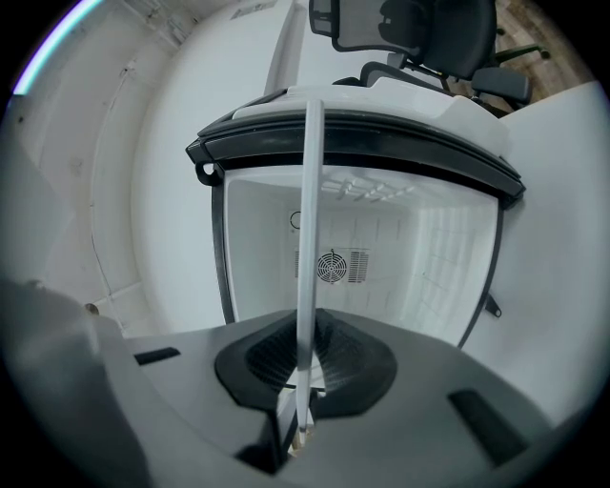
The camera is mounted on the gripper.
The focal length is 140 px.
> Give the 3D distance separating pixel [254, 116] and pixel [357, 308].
18.9 in
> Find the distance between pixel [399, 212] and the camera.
13.4 in
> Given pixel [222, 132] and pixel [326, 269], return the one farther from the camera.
Pixel [326, 269]
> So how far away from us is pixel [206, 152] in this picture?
4.8 in
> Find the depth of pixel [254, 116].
4.3 in
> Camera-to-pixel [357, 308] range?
15.8 in
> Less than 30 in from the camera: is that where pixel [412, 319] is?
Yes
